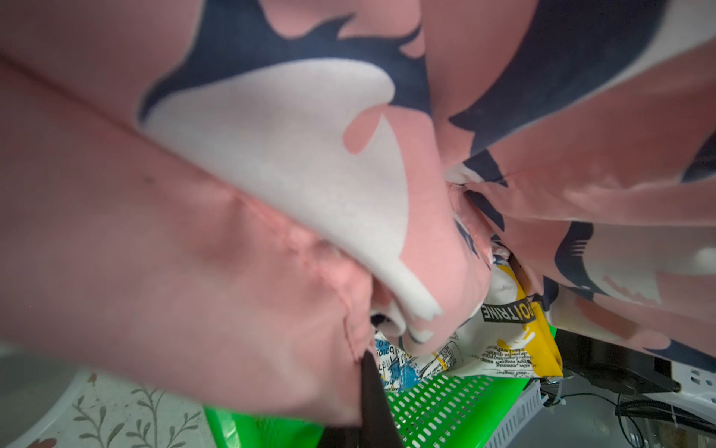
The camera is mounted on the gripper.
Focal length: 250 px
I want to know how far the surface at x=283, y=31 is from the camera. I need it in cm. Format: JSON
Answer:
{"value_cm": 5.1}
Which is nearest the camera out of the surface at x=113, y=430 and the surface at x=230, y=66? Format: JSON
Answer:
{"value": "surface at x=230, y=66"}
Which has the larger depth value, the surface at x=181, y=417 or the surface at x=611, y=275? Format: JSON
Answer:
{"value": "surface at x=181, y=417"}
Along the viewing direction, how far away is the surface at x=524, y=278 in cm? Format: JSON
Answer:
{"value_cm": 23.1}
Give me the depth of the surface at x=420, y=376. I need it in cm. Format: JSON
Answer:
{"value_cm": 23.5}
